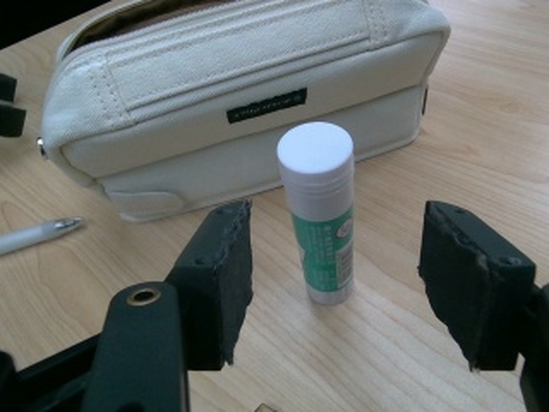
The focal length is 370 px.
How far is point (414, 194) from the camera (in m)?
0.230
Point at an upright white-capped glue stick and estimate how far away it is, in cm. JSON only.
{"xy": [321, 224], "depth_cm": 14.0}
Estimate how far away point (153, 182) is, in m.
0.210
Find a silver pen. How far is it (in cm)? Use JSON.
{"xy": [7, 242], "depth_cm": 22.7}
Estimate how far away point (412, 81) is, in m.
0.213
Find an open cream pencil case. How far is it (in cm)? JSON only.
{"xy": [244, 95], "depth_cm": 16.8}
